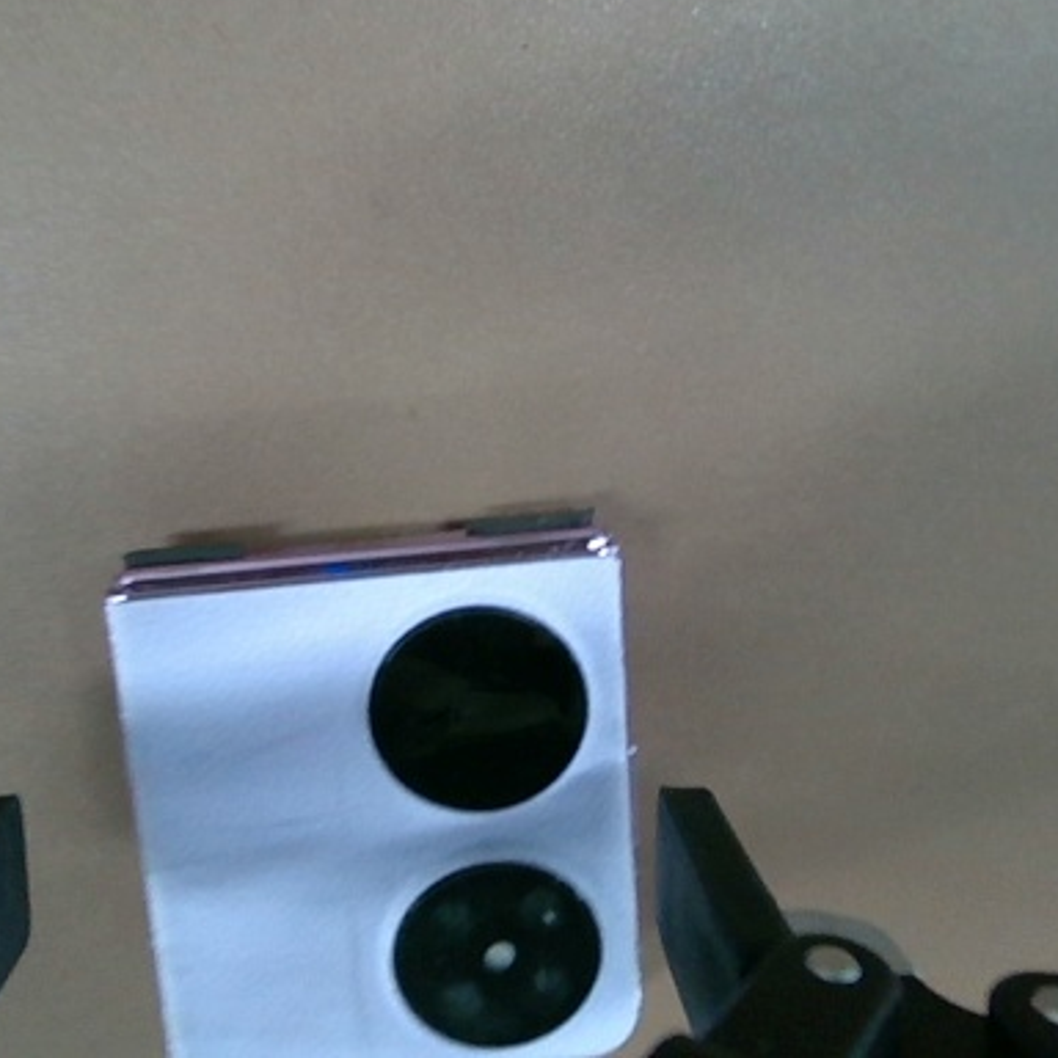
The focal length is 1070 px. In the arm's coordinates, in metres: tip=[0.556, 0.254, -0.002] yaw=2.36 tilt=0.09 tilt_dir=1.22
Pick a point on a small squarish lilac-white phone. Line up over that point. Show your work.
Small squarish lilac-white phone: at (351, 797)
Where the gripper would land: (346, 812)
Error right in the image: about 0.001 m
Error up in the image: about 0.005 m
Image right, in the arm's axes = (cos(yaw), sin(yaw)) = (cos(2.36), sin(2.36)) = (-0.710, 0.704)
Image up, in the arm's axes = (-sin(yaw), cos(yaw)) = (-0.704, -0.710)
Move = error right * image right + error up * image up = 0.001 * (-0.710, 0.704) + 0.005 * (-0.704, -0.710) = (-0.004, -0.003) m
Target = tip + move = (0.556, 0.254) + (-0.004, -0.003) = (0.552, 0.251) m
Distance to move = sqrt((-0.004)^2 + (-0.003)^2) = 0.005 m
Already lined up (within 0.02 m)? 0.005 < 0.02, so yes
